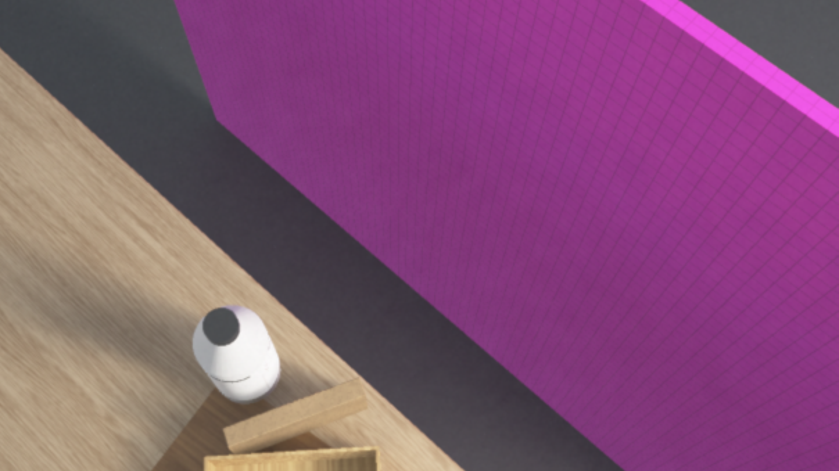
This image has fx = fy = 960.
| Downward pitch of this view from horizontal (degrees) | 68 |
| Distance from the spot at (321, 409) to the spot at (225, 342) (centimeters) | 12 |
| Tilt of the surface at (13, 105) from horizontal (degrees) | 0 |
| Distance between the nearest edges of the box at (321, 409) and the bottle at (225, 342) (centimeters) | 3 |
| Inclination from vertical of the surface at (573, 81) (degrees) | 0 |
